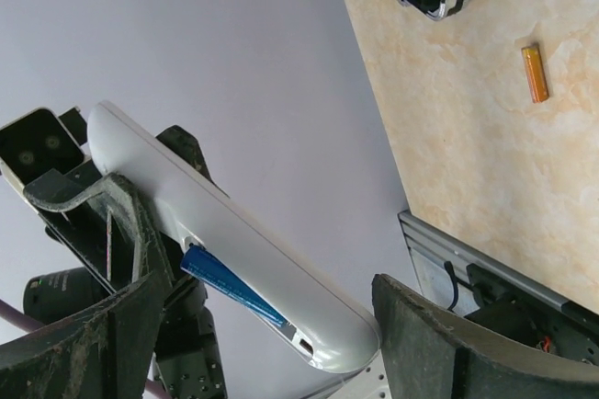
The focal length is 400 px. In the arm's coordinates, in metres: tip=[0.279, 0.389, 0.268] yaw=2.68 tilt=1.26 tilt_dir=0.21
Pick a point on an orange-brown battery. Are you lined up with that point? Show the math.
Orange-brown battery: pixel (533, 62)
Going straight down, the gripper lands: right of the image
Offset right in the image ≈ -0.067 m
Offset up in the image ≈ -0.134 m
Image right, in the arm's axes = (cos(yaw), sin(yaw)) = (cos(2.68), sin(2.68)) = (-0.895, 0.445)
Image up, in the arm's axes = (-sin(yaw), cos(yaw)) = (-0.445, -0.895)
Move = offset right × image right + offset up × image up = -0.067 × (-0.895, 0.445) + (-0.134) × (-0.445, -0.895) = (0.120, 0.090) m
New position = tip + move = (0.279, 0.389) + (0.120, 0.090) = (0.399, 0.479) m
Distance to move = √(0.120² + 0.090²) = 0.150 m
Lined up (within 0.02 m)? 0.150 ≥ 0.02, so no
